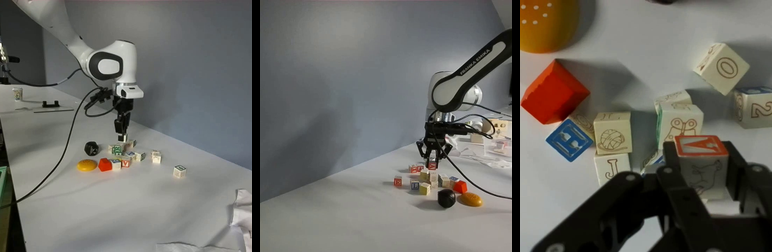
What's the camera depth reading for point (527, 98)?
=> 0.203 m
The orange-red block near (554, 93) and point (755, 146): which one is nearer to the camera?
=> the orange-red block near (554, 93)
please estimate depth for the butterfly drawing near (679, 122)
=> 0.184 m
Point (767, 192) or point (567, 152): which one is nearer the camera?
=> point (767, 192)
